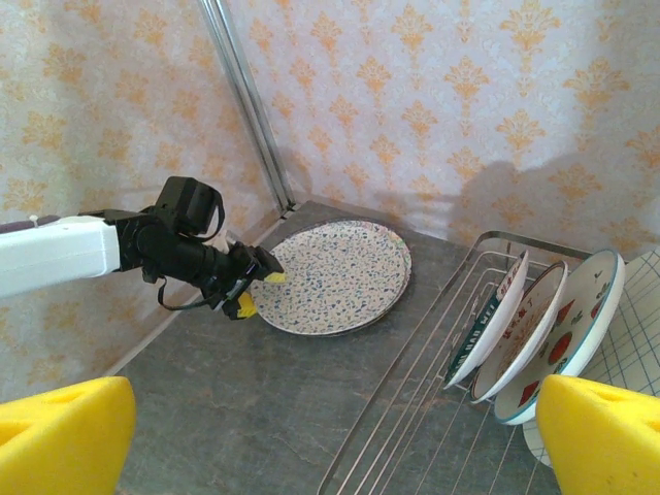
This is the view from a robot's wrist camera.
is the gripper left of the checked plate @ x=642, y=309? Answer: Yes.
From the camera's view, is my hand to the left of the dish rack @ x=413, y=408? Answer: Yes.
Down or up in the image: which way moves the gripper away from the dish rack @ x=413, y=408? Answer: up
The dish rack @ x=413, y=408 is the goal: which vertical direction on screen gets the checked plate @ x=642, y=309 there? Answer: down
